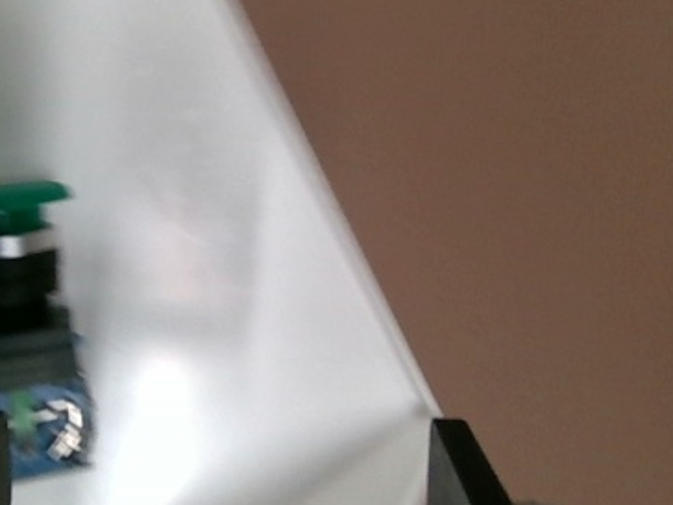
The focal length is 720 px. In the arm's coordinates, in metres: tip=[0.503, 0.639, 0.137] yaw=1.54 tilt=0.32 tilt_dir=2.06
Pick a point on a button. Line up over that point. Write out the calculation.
Button: pixel (0, 302)
Where the gripper would land: (173, 363)
Gap right in the picture ~ -0.053 m
Gap up in the picture ~ 0.024 m
Picture right, in the arm's axes = (cos(yaw), sin(yaw)) = (cos(1.54), sin(1.54)) = (0.031, 1.000)
Picture up, in the arm's axes = (-sin(yaw), cos(yaw)) = (-1.000, 0.031)
Move = gap right * picture right + gap up * picture up = -0.053 * (0.031, 1.000) + 0.024 * (-1.000, 0.031) = (-0.026, -0.052) m
Target = tip + move = (0.503, 0.639) + (-0.026, -0.052) = (0.477, 0.587) m
Distance to move = sqrt((-0.026)**2 + (-0.052)**2) = 0.058 m
Lined up to begin with (within 0.02 m)? 0.058 >= 0.02, so no
